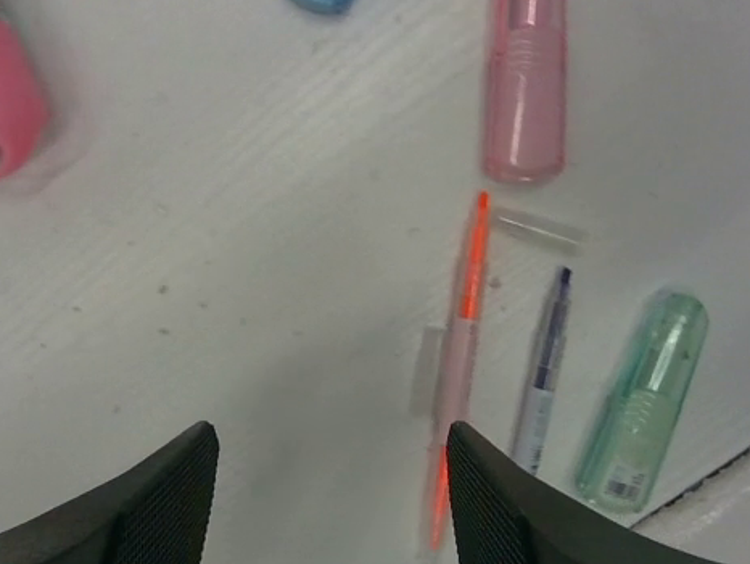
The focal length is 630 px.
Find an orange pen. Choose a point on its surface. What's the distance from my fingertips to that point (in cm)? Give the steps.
Where the fingertips would meet: pixel (324, 464), depth ≈ 14.8 cm
Orange pen: pixel (462, 335), depth ≈ 23.5 cm
Forward = object depth - fingertip depth = 23.5 - 14.8 = 8.7 cm
Right of the fingertips ≈ 4.7 cm
Down from the fingertips ≈ -3.4 cm
Straight-line distance = √(forward² + right² + down²) = √(8.7² + 4.7² + (-3.4)²) = 10.5 cm
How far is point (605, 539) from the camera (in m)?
0.081
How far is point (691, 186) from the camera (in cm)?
22.7
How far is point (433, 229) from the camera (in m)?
0.229
